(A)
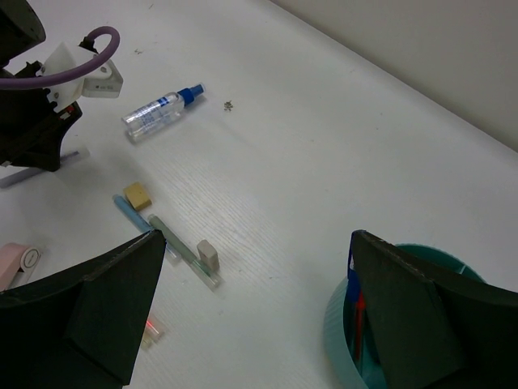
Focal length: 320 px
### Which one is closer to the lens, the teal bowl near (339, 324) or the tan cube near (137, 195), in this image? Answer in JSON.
{"result": "teal bowl"}

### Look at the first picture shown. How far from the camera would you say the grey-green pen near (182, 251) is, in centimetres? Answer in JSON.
{"result_cm": 36.9}

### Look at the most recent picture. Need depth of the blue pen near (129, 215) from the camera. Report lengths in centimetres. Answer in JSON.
{"result_cm": 38.8}

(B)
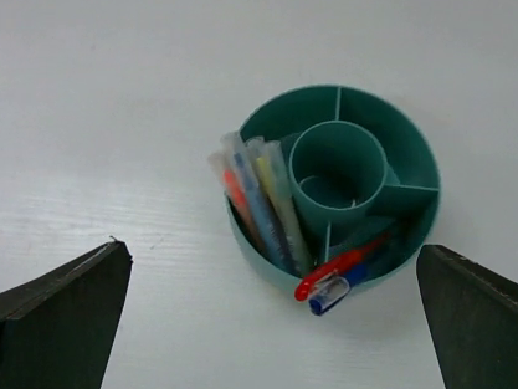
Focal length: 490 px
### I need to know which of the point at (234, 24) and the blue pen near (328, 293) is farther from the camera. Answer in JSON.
{"result": "point at (234, 24)"}

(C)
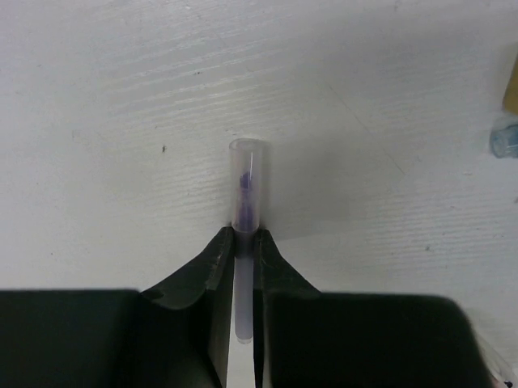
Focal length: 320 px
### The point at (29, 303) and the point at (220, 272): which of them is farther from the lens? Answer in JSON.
{"result": "point at (220, 272)"}

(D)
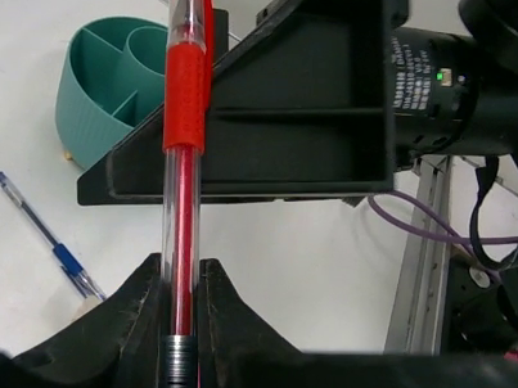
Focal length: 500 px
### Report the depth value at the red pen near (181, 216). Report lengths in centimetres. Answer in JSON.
{"result_cm": 12.0}

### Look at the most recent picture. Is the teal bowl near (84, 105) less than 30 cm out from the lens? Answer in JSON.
{"result": false}

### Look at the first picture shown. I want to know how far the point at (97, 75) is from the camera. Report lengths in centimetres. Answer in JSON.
{"result_cm": 31.4}

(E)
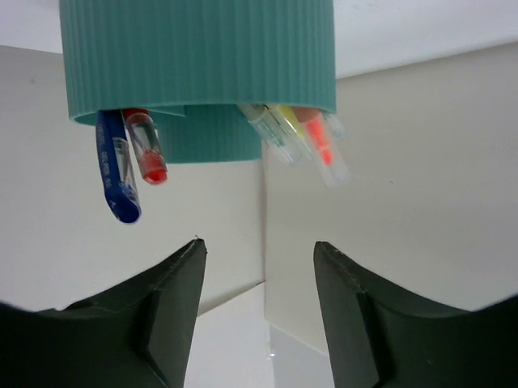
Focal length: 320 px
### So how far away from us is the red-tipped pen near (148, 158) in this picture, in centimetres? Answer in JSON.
{"result_cm": 11.5}

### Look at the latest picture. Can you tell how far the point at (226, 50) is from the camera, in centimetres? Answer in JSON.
{"result_cm": 11.6}

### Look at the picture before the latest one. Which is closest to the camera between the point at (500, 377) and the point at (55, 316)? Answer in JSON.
{"result": "point at (500, 377)"}

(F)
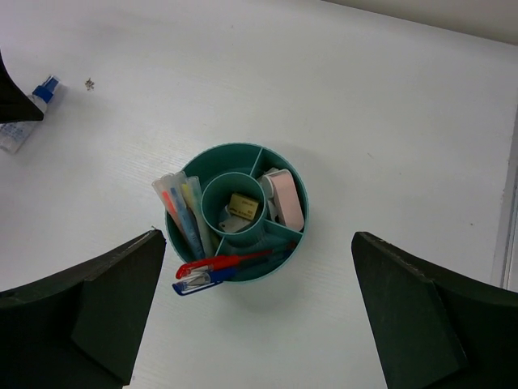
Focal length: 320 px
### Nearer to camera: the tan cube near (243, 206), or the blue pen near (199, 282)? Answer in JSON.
{"result": "blue pen"}

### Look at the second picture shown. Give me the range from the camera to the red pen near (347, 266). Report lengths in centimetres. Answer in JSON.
{"result_cm": 30.6}

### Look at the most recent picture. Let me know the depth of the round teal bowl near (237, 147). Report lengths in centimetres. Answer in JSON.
{"result_cm": 35.1}

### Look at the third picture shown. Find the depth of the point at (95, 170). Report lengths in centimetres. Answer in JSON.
{"result_cm": 14.0}

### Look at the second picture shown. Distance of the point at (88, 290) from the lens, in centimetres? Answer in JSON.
{"result_cm": 12.1}

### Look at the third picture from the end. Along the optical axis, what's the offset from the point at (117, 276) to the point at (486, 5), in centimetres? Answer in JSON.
{"result_cm": -19.3}

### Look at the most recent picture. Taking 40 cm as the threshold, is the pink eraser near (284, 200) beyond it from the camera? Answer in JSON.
{"result": false}

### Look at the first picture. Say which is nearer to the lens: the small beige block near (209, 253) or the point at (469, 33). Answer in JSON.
{"result": "small beige block near (209, 253)"}

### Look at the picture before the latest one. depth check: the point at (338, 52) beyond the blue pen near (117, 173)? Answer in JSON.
{"result": true}

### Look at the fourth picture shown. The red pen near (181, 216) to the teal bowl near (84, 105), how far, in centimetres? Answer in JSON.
{"result_cm": 29.9}

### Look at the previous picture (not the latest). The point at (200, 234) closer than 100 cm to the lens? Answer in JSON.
{"result": true}

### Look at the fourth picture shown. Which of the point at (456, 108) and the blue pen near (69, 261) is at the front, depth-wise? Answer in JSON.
{"result": "point at (456, 108)"}

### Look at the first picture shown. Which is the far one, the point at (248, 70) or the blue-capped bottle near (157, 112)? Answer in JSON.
{"result": "point at (248, 70)"}

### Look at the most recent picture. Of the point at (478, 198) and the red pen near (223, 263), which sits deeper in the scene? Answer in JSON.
{"result": "point at (478, 198)"}

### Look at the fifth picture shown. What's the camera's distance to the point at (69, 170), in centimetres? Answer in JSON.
{"result_cm": 47.3}

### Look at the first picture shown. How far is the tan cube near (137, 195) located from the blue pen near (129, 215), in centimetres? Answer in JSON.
{"result_cm": 2.6}

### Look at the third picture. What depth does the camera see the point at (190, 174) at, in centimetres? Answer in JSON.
{"result_cm": 13.6}

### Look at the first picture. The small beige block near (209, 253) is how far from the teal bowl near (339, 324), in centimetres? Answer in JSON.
{"result_cm": 14.0}

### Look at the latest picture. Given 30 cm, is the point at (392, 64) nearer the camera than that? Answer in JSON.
{"result": false}

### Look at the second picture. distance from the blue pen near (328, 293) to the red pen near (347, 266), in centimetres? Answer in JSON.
{"result_cm": 3.7}

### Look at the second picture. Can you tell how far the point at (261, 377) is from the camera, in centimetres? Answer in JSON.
{"result_cm": 37.3}

